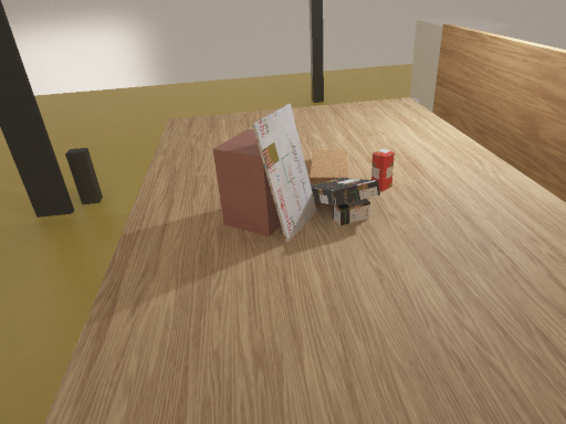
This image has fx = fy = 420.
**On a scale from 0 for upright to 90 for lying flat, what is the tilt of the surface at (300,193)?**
13°

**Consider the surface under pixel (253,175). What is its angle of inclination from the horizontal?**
90°

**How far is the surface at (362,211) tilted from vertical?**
0°

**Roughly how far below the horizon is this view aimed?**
30°

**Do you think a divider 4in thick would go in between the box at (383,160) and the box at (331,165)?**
No

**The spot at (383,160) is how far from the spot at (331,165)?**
6in

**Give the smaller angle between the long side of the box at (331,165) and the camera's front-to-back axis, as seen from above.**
9°

